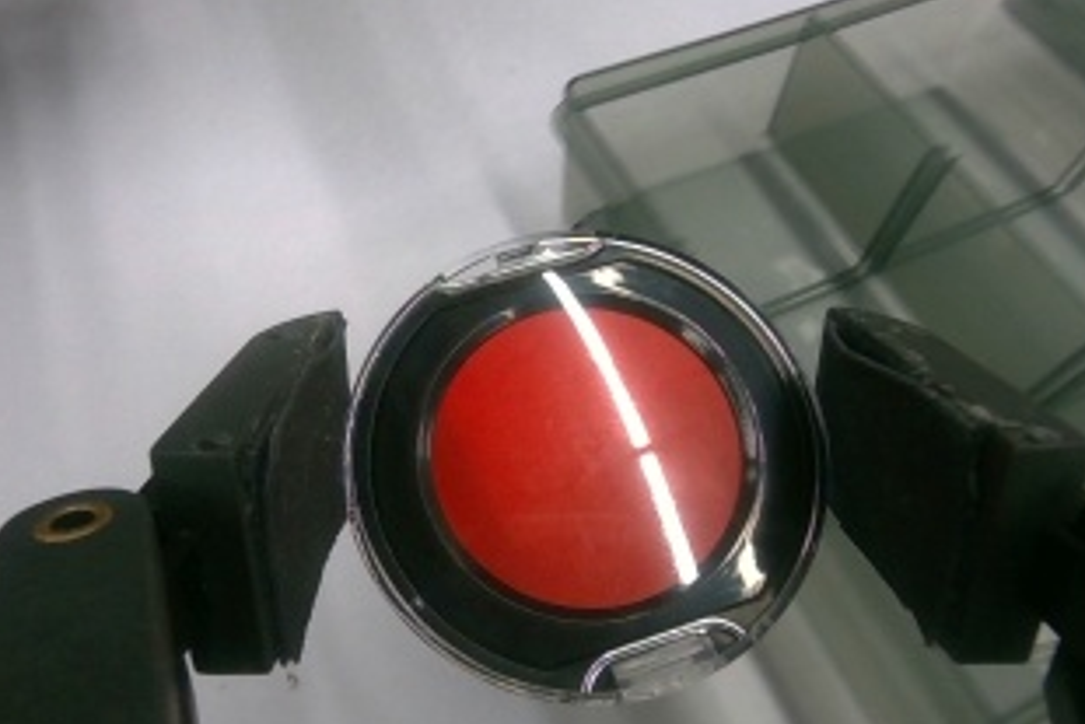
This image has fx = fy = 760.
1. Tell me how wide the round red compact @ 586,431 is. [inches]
Roughly 2.1 in.
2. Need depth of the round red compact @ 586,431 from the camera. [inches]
Depth: 3.5 in.
